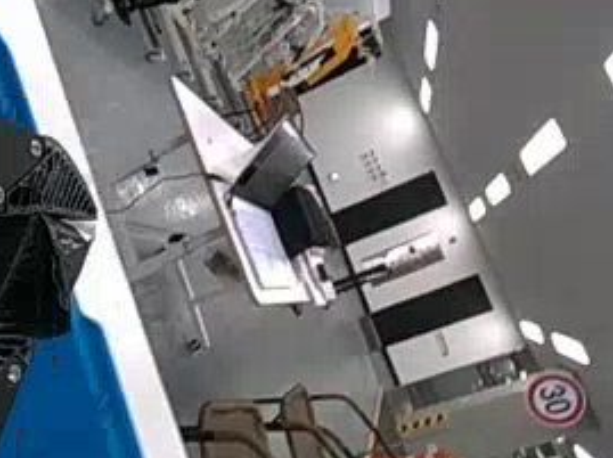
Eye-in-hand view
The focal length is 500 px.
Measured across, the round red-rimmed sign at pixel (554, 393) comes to 48.9 centimeters.
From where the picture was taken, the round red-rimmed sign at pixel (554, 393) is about 424.1 centimeters away.
